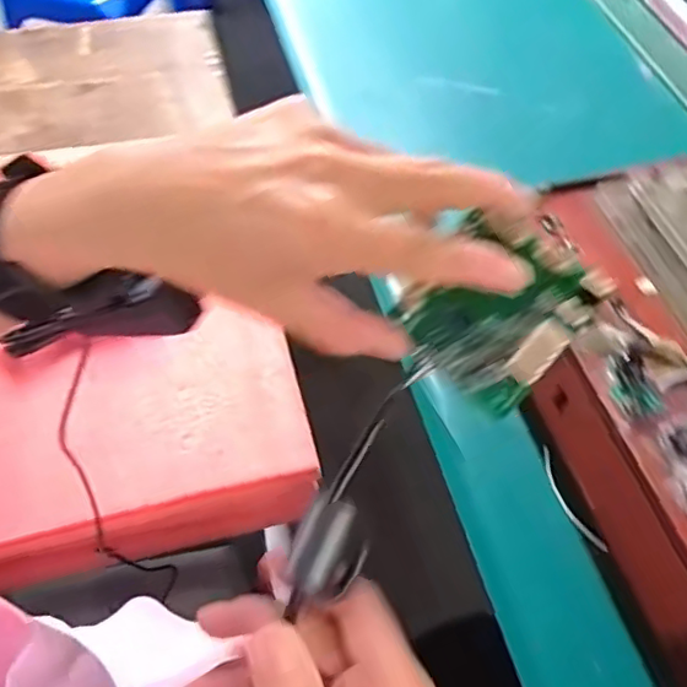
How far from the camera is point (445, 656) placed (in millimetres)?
700

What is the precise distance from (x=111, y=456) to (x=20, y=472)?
76 millimetres

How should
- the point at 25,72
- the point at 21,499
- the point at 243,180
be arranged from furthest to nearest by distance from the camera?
the point at 25,72
the point at 21,499
the point at 243,180

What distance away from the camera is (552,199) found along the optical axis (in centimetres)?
41.0

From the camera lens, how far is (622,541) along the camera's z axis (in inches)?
14.57

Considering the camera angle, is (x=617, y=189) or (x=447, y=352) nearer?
(x=447, y=352)

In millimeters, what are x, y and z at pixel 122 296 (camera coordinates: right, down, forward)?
(-94, -20, 292)

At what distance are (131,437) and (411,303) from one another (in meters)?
0.398

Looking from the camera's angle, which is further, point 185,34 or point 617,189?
point 185,34

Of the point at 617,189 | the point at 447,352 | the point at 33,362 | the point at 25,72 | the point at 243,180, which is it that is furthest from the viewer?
the point at 25,72

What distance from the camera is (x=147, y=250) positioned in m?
0.235

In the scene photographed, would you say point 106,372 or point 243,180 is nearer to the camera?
point 243,180

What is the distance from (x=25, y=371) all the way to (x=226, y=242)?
0.463 meters

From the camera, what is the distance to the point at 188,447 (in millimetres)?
583

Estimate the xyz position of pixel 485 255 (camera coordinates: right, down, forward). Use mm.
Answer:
(47, -29, 229)

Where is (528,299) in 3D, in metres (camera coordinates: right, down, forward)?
(0.064, -0.015, 0.239)

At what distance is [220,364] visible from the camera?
631mm

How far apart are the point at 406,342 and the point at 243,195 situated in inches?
3.21

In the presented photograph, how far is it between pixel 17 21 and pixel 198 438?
1.069 meters

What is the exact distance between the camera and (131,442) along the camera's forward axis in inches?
22.83

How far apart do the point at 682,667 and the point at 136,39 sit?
1.139 meters

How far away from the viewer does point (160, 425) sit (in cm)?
59.3

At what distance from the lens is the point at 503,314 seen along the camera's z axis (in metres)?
0.242
